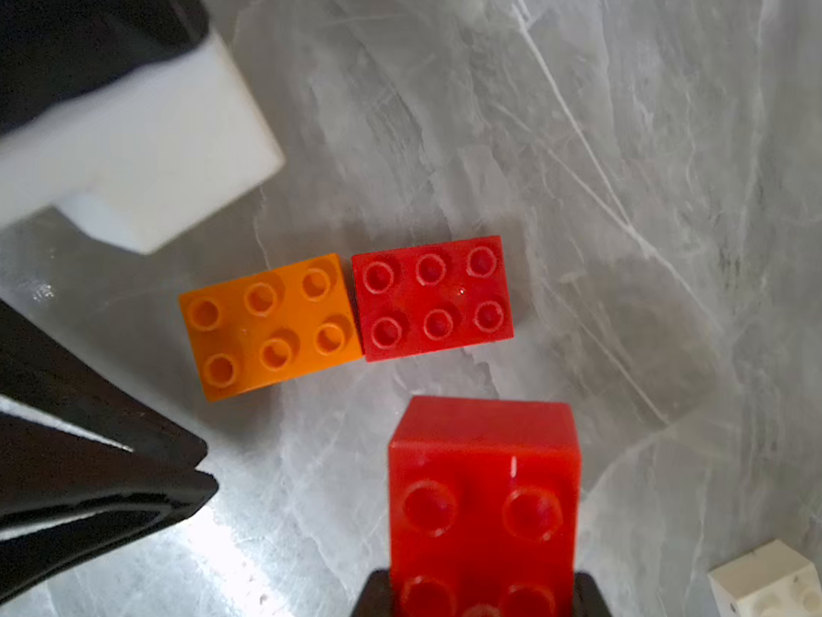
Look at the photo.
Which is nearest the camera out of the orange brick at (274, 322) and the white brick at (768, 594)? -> The orange brick is closer.
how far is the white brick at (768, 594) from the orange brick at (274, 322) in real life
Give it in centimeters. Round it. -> Around 19 centimeters.
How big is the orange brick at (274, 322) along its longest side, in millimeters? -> Roughly 47 millimeters.
